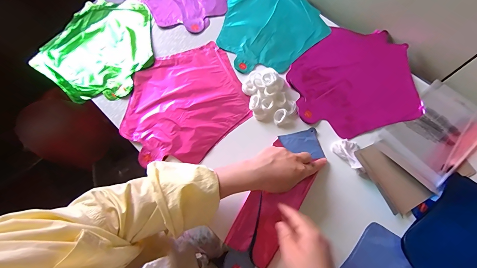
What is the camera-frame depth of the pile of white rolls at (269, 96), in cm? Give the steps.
Edges: (254, 70), (282, 125)
Actual size across the view ≈ 11.4 cm
Apparent size = sqrt((282 - 254)^2 + (125 - 70)^2) = 62 px
Focal length ≈ 250 px
Distance = focal length * actual size / apparent size = 250 * 11.4 / 62 = 46.0 cm
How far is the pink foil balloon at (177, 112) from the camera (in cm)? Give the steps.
Edges: (120, 134), (229, 61)
Actual size across the view ≈ 25.1 cm
Apparent size = sqrt((229 - 120)^2 + (134 - 61)^2) = 131 px
Distance = focal length * actual size / apparent size = 250 * 25.1 / 131 = 47.9 cm
